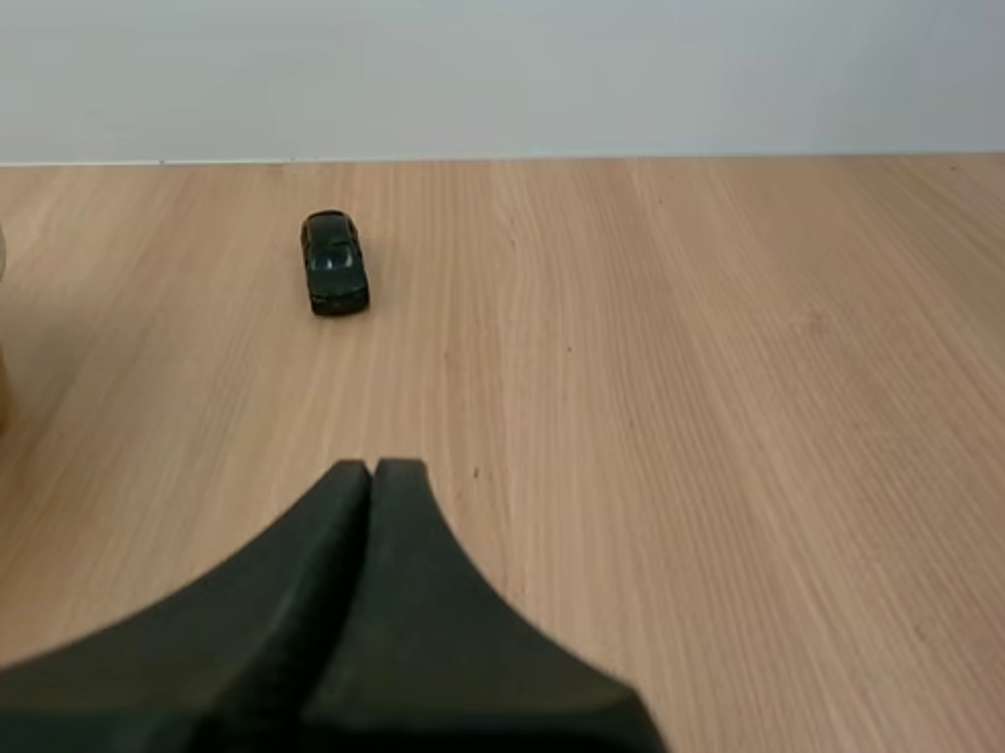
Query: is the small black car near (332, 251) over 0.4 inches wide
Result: Yes
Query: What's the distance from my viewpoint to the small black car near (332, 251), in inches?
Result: 14.4 inches
